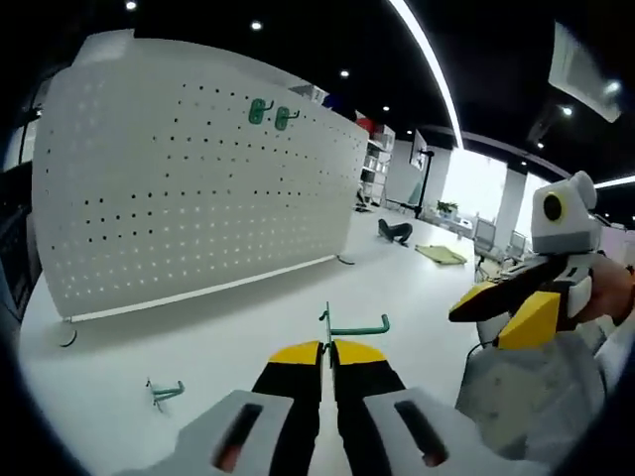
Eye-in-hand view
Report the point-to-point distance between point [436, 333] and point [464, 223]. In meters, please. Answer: 3.587
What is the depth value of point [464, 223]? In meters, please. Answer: 3.064
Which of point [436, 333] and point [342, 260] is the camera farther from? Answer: point [342, 260]
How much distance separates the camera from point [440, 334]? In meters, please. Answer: 0.337
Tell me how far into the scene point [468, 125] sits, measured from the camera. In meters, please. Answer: 3.221
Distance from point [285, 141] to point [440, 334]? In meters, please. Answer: 0.469
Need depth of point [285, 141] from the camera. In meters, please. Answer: 0.343
